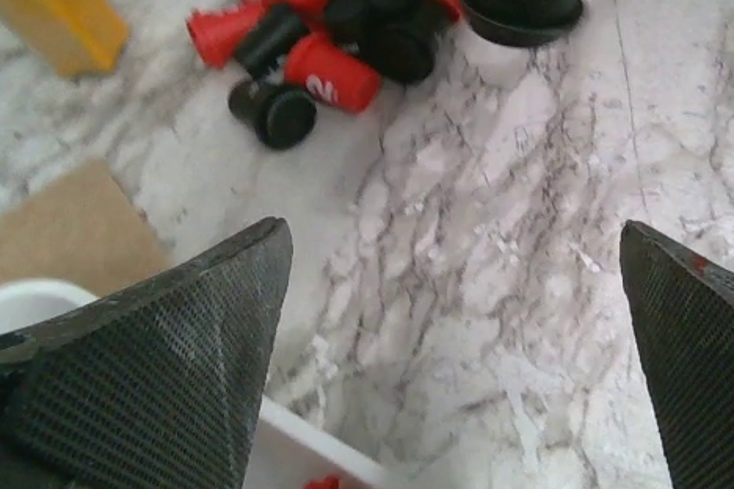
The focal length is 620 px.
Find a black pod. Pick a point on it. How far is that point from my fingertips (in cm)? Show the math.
Where the fingertips would meet: pixel (433, 233), depth ≈ 15.0 cm
Black pod: pixel (279, 110), depth ≈ 30.8 cm
Ahead = object depth − fingertip depth = 30.8 − 15.0 = 15.8 cm
Right of the fingertips ≈ -8.3 cm
Down from the fingertips ≈ -4.2 cm
Total distance = √(ahead² + right² + down²) = √(15.8² + (-8.3)² + (-4.2)²) = 18.3 cm
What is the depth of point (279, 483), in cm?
23.2
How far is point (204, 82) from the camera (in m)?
0.368
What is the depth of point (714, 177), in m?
0.283
